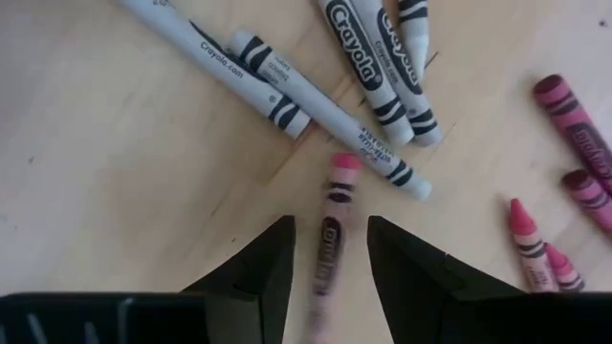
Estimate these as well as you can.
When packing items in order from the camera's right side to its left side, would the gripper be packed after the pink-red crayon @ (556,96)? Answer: yes
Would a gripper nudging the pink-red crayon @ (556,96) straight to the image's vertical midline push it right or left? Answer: left
